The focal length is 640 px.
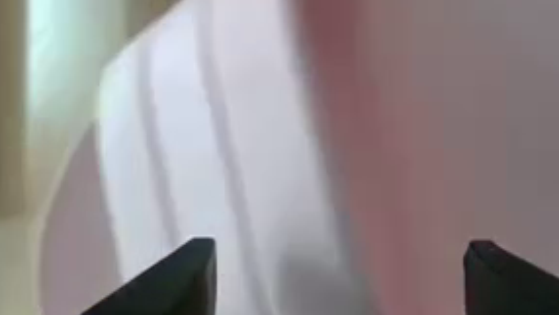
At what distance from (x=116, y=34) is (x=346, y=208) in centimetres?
12.8

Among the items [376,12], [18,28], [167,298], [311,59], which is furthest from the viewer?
[18,28]

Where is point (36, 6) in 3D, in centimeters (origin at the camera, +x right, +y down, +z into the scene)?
(-9.1, -5.7, 24.0)

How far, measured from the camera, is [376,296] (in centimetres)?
12.8

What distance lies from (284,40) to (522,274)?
0.067m

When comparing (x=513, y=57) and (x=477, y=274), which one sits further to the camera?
(x=513, y=57)

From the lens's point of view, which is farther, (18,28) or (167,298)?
(18,28)

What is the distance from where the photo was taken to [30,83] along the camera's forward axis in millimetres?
243

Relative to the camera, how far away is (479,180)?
149 millimetres

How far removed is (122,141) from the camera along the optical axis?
0.502ft

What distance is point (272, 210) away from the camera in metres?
0.133

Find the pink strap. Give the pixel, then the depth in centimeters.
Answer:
(327,177), 12.7 centimeters

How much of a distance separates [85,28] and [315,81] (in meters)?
0.128

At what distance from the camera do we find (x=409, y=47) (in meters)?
0.153

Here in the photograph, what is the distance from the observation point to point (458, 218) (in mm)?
148

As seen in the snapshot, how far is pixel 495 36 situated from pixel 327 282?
72 mm

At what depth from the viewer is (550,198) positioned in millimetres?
144

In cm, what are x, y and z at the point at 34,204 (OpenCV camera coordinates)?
(-9.4, 1.8, 24.5)
